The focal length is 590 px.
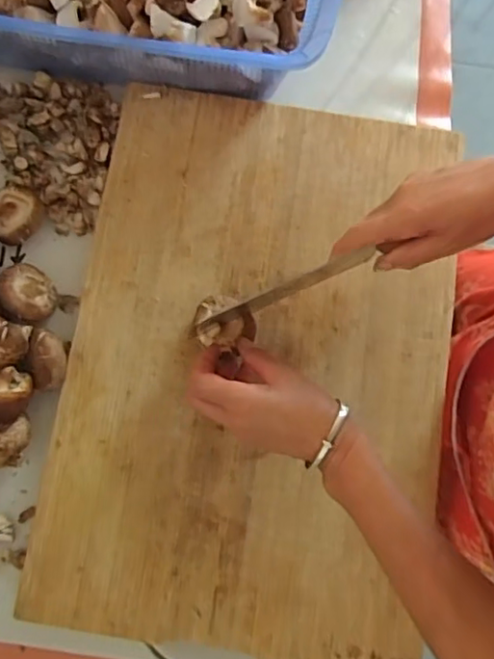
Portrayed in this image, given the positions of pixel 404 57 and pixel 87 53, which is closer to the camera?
pixel 87 53

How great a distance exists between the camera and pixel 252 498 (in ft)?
1.68

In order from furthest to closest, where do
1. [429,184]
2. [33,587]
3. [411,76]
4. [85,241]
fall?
1. [411,76]
2. [85,241]
3. [33,587]
4. [429,184]

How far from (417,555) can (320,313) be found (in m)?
0.22

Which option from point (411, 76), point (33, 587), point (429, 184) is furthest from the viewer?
point (411, 76)

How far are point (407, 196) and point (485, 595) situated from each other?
263 mm

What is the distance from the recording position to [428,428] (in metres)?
0.54

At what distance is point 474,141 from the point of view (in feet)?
4.49

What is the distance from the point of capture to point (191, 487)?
1.669ft

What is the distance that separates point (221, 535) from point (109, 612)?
10.8cm

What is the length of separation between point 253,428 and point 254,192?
0.738ft

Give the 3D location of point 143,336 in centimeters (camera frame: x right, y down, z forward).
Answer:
(-9.2, 0.6, 52.0)

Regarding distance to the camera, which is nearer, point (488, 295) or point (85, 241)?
point (85, 241)

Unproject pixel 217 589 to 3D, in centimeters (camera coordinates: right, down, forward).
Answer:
(-2.6, 21.1, 50.2)

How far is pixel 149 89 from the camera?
1.784 feet

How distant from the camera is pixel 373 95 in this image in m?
0.60

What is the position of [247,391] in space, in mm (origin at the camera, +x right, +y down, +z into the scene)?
(-1, 45, 446)

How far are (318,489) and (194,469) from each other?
4.27 inches

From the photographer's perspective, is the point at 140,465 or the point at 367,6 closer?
the point at 140,465

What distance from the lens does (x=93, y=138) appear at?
21.27 inches

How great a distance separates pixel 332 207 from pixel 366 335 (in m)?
0.12

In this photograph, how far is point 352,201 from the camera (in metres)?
0.56

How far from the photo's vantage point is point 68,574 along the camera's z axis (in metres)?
0.48
